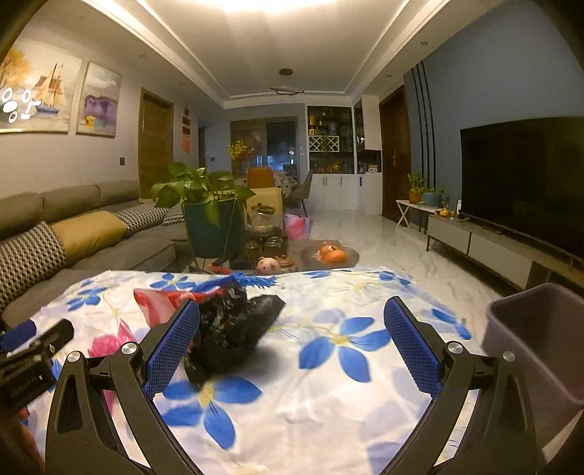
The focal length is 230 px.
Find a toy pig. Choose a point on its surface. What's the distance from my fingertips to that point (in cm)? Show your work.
Where the fingertips would meet: pixel (293, 302), depth ~ 12.9 cm
Toy pig: pixel (268, 265), depth ~ 68.3 cm
Ahead = object depth - fingertip depth = 68.3 - 12.9 = 55.4 cm
Right of the fingertips ~ -6.9 cm
Down from the fingertips ~ 4.1 cm
Straight-line distance = sqrt(ahead**2 + right**2 + down**2) = sqrt(55.4**2 + (-6.9)**2 + 4.1**2) = 56.0 cm
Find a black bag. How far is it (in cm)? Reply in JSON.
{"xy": [234, 325], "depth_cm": 19.4}
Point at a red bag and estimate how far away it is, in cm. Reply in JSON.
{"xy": [164, 303], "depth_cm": 20.7}
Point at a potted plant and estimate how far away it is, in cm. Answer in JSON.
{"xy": [212, 219], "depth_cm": 47.5}
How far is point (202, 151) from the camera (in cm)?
459.5
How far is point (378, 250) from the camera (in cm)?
224.6
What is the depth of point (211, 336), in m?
0.192
